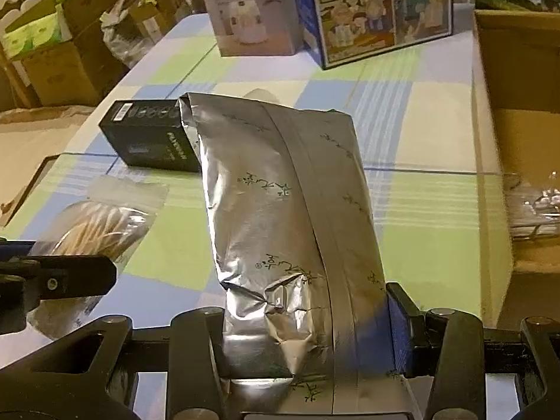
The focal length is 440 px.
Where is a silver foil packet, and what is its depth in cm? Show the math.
Pixel: (295, 246)
Endpoints: (216, 262), (375, 235)
Span in pixels = √((375 - 216)² + (262 - 235)²) = 161 px
Actual span ≈ 4.8 cm
Distance from the camera = focal length · actual span / span in pixels = 440 · 4.8 / 161 = 13.1 cm
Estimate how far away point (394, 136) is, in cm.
50.2
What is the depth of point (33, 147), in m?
1.152
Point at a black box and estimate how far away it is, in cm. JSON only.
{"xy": [143, 131], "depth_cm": 46.9}
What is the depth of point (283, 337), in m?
0.108
